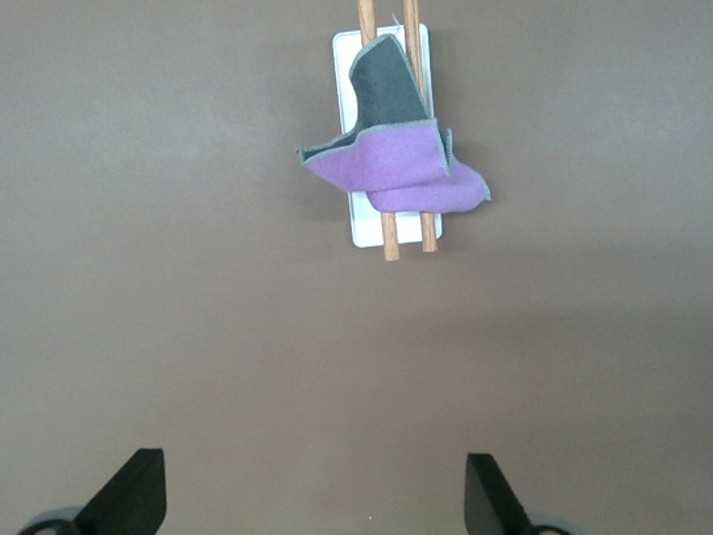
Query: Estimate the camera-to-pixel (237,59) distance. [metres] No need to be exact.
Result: That's 0.59 metres.
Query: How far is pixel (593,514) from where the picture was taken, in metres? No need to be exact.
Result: Somewhere near 0.68 metres.
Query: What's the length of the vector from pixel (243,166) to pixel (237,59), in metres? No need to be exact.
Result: Around 0.12 metres, point to point.
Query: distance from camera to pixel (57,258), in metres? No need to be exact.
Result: Depth: 0.63 metres.
